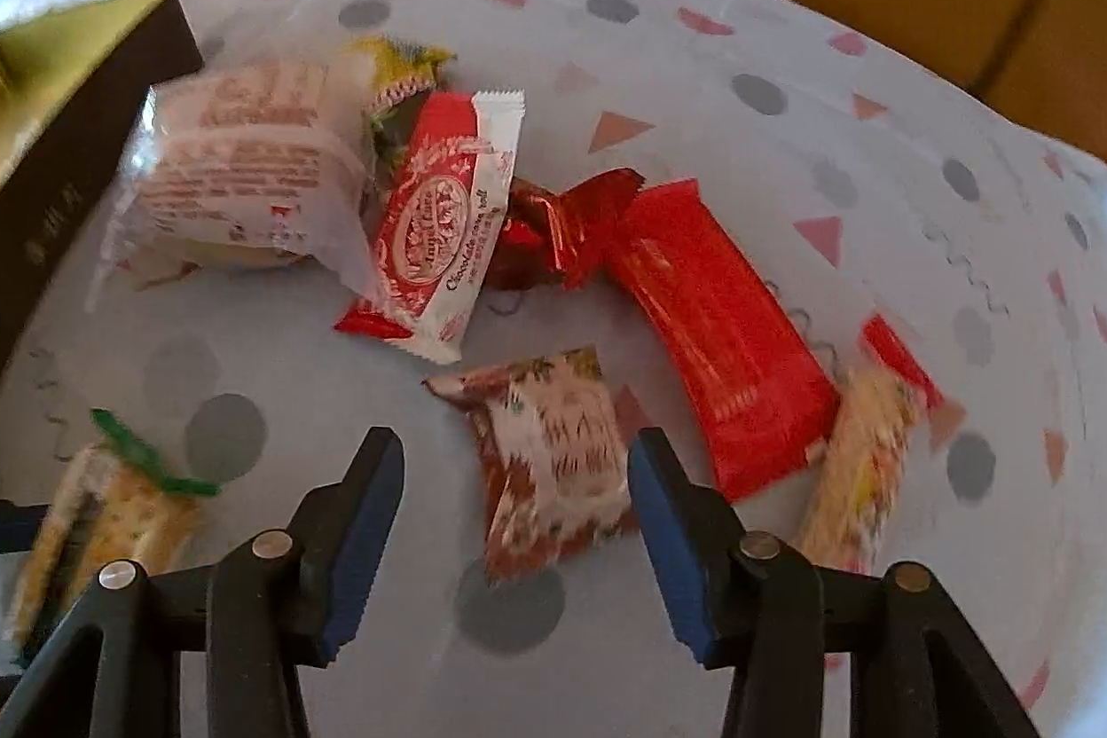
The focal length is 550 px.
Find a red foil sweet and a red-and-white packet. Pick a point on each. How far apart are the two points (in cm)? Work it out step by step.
Red foil sweet: at (765, 401), depth ~ 16.1 cm
Red-and-white packet: at (444, 213), depth ~ 16.8 cm
Offset in the image plane ~ 11.9 cm
Depth offset = 16.8 - 16.1 = 0.7 cm
Distance = sqrt(offset in the image plane**2 + depth offset**2) = sqrt(11.9**2 + 0.7**2) = 11.9 cm
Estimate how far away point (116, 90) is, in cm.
19.4
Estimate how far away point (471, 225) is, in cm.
16.7
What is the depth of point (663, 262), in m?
0.183
